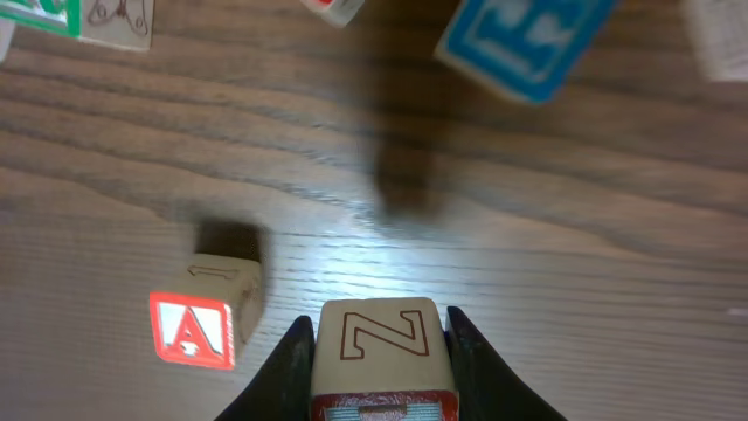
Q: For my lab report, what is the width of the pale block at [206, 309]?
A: 40 mm
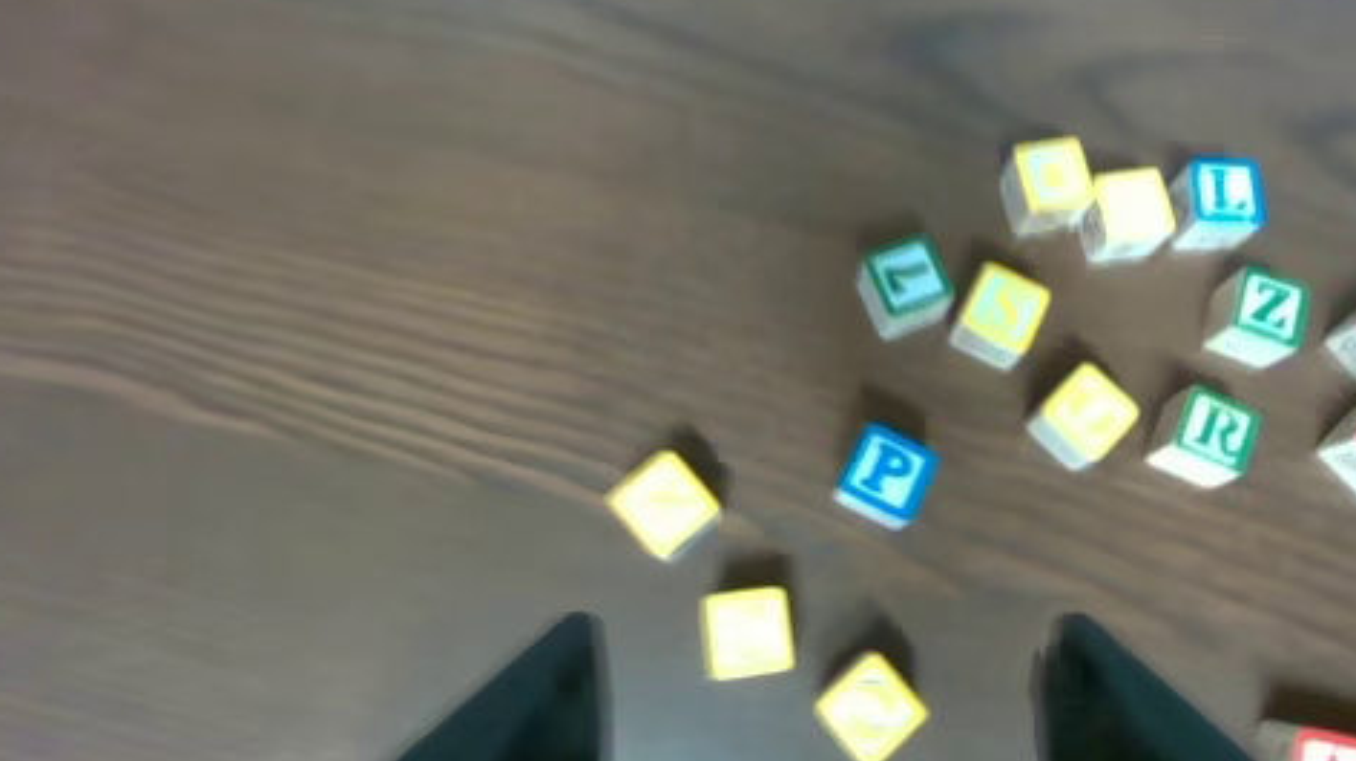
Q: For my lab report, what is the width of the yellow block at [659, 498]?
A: 31 mm
